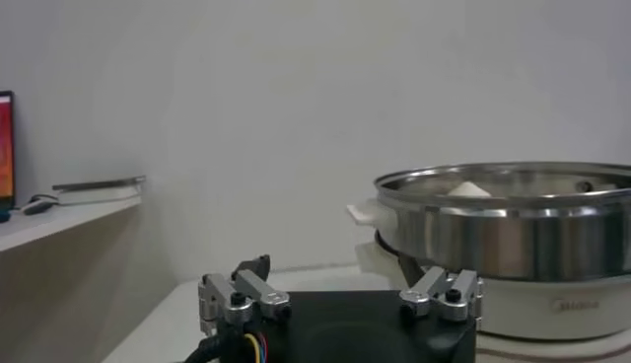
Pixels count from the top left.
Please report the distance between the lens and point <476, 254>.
28.2 centimeters

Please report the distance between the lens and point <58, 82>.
68.4 centimeters

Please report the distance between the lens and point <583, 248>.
25.8 centimeters

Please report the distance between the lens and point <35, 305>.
75.8 centimeters

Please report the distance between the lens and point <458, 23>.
65.0 centimeters

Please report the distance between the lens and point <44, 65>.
67.9 centimeters

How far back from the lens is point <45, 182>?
71.4 centimeters

